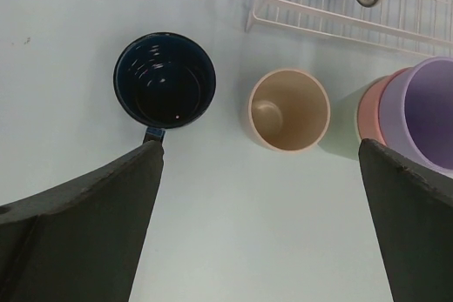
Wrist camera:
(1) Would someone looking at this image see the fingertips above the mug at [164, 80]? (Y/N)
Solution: N.
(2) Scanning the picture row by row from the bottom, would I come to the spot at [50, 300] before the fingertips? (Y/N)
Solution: Y.
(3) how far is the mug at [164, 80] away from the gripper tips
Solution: The straight-line distance between the gripper tips and the mug at [164, 80] is 25.9 cm.
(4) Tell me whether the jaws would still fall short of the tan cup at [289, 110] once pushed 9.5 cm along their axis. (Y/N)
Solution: Y
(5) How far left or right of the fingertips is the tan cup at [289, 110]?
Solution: Relative to the jaws, the side-to-side position of the tan cup at [289, 110] is 3.2 cm right.
